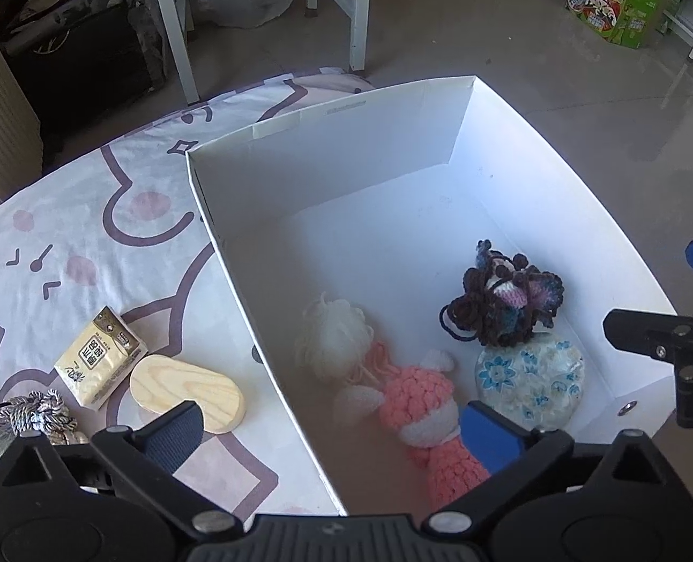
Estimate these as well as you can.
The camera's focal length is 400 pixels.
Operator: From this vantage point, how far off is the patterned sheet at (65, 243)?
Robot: 34.9 cm
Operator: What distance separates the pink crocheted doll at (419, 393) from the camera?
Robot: 24.9 cm
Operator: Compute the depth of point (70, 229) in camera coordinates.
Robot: 35.8 cm
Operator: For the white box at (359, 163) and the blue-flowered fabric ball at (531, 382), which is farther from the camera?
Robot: The white box
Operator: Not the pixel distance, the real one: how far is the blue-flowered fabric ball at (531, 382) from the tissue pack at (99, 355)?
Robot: 33.9 cm
